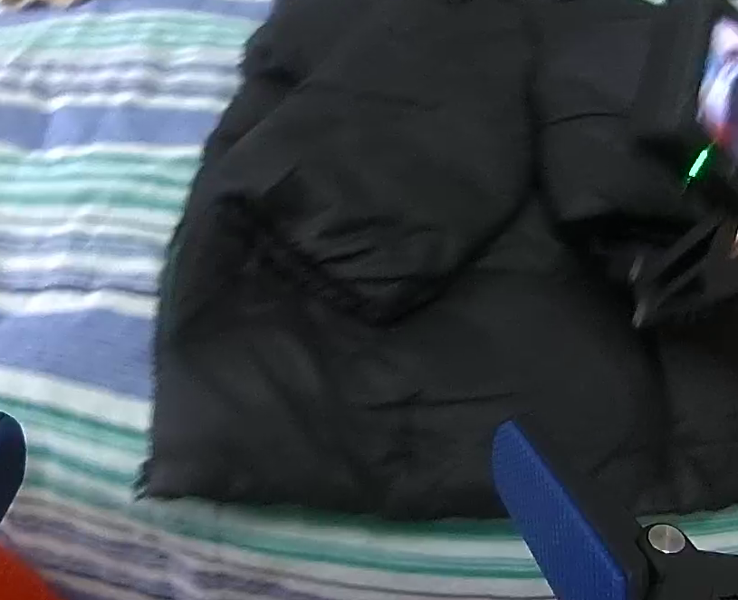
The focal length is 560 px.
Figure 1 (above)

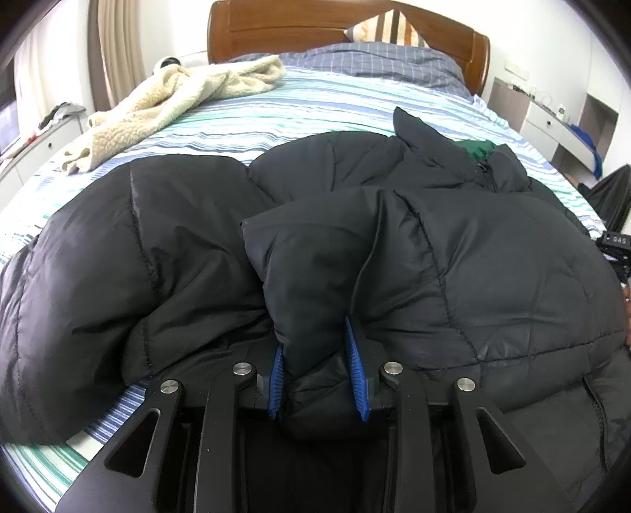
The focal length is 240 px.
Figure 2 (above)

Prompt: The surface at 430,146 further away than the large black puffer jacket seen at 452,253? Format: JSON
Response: {"estimate": true}

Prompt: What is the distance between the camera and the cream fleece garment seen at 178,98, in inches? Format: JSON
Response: {"estimate_in": 12.1}

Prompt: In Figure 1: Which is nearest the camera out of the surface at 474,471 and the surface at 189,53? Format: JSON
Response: {"estimate": "surface at 474,471"}

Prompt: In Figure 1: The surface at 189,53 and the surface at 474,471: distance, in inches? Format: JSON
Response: {"estimate_in": 16.4}

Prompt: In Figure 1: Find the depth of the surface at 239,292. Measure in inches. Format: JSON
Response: {"estimate_in": 10.4}

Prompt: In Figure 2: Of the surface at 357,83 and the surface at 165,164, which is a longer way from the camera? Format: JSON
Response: {"estimate": "surface at 357,83"}

